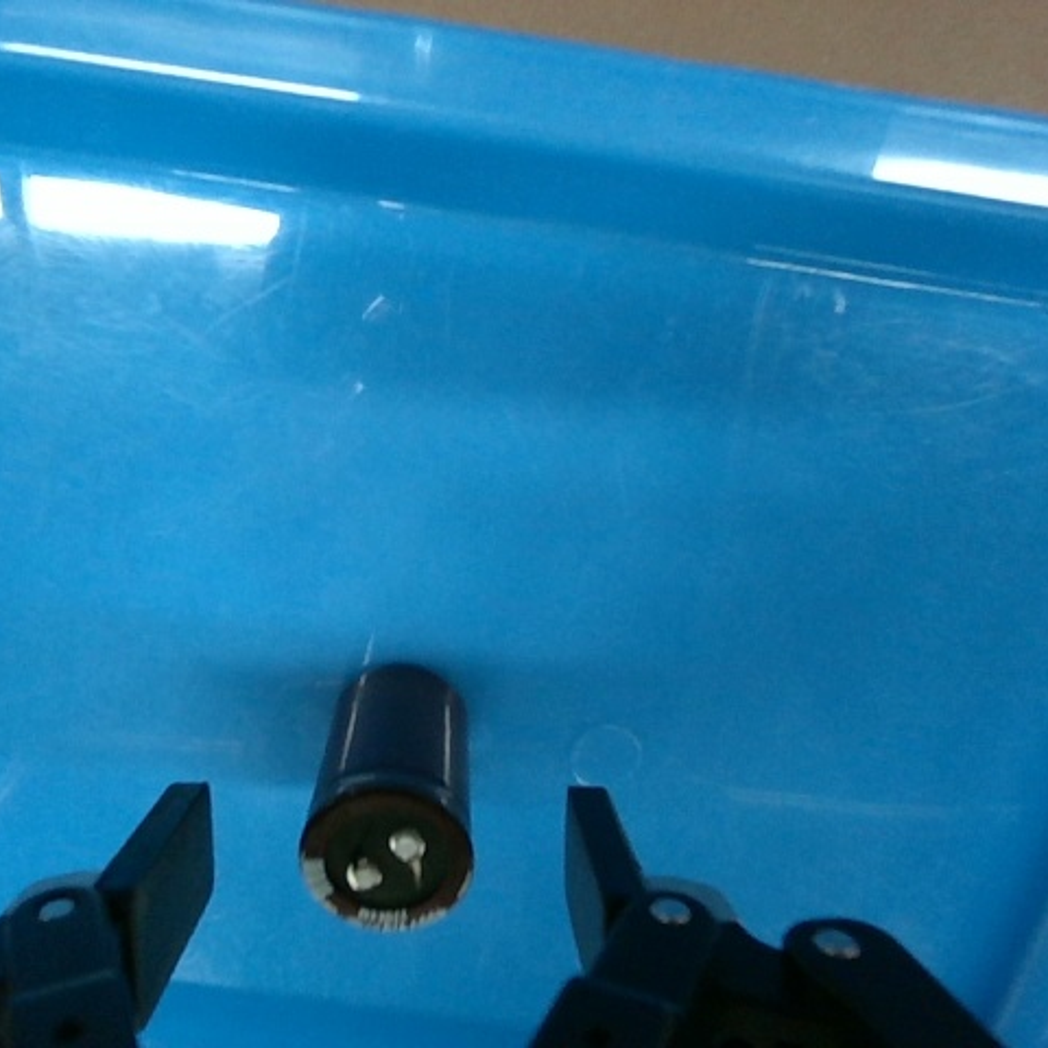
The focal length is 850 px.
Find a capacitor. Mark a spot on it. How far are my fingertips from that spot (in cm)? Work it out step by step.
Where the fingertips would meet: at (386, 853), depth ≈ 16.4 cm
Capacitor: at (385, 839), depth ≈ 14.5 cm
Forward = object depth − fingertip depth = 14.5 − 16.4 = -1.9 cm
Right of the fingertips ≈ 0.1 cm
Down from the fingertips ≈ -1.0 cm
Distance = √(forward² + right² + down²) = √((-1.9)² + 0.1² + (-1.0)²) = 2.1 cm
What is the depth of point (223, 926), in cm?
20.7
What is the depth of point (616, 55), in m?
0.123
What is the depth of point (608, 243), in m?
0.156
